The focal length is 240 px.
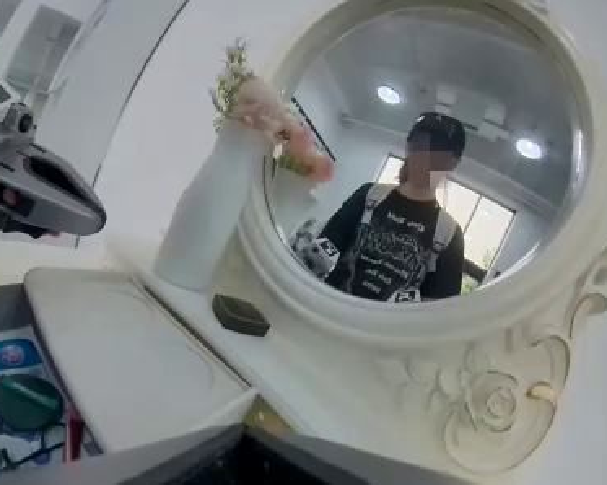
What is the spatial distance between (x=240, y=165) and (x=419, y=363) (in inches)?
12.86

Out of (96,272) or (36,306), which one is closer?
(36,306)

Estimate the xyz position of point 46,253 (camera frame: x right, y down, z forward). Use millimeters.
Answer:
(-492, -15, 330)

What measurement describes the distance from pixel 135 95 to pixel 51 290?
960 mm

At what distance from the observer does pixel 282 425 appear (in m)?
0.177

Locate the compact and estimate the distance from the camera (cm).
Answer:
(243, 316), 28.0 cm

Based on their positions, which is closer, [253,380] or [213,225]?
[253,380]

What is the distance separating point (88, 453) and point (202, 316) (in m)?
0.189

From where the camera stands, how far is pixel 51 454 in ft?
0.222

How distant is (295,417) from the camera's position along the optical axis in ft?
0.582

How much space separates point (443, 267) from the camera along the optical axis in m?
0.720

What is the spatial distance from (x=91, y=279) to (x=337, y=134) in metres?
5.248

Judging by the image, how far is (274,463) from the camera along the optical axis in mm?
65

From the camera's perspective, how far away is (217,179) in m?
0.316

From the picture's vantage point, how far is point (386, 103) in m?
4.179

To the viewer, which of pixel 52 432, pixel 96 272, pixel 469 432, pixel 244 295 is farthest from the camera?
pixel 244 295

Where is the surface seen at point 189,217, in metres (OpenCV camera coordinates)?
(-0.148, -0.039, 0.311)

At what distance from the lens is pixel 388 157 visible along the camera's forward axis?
443.7 cm
